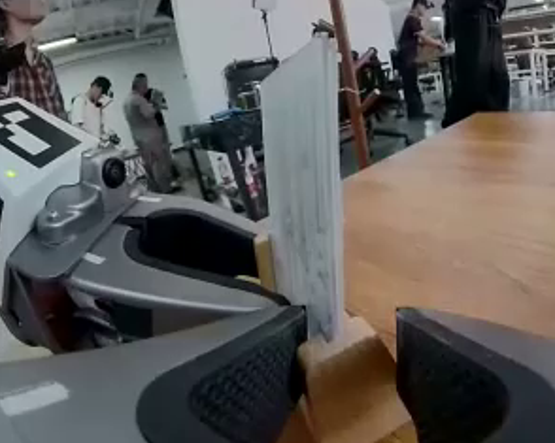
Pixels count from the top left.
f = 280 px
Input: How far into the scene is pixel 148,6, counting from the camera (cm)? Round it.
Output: 331
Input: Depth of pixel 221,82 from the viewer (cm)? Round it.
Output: 265
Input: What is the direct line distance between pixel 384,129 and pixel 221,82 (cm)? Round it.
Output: 165
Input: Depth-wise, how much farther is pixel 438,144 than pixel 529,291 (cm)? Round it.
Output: 31
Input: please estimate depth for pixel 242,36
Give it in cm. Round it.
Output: 262
